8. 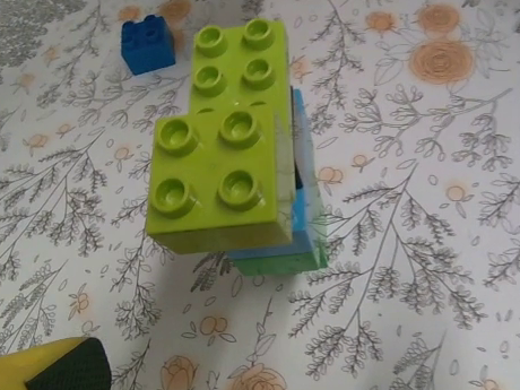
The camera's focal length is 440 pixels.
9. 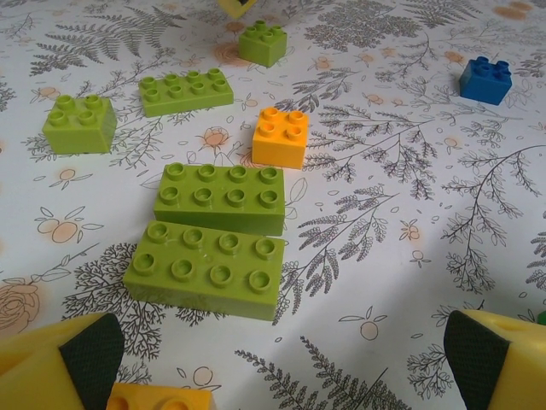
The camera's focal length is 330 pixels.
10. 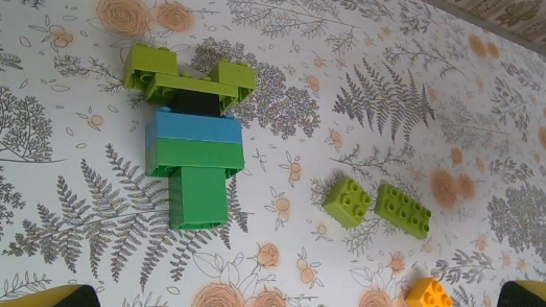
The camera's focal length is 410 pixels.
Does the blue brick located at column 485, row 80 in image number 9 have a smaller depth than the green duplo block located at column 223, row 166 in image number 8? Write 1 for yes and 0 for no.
0

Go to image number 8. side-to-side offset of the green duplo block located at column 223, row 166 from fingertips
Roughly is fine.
left: 1 inch

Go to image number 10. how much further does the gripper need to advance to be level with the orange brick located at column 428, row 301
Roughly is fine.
8 inches

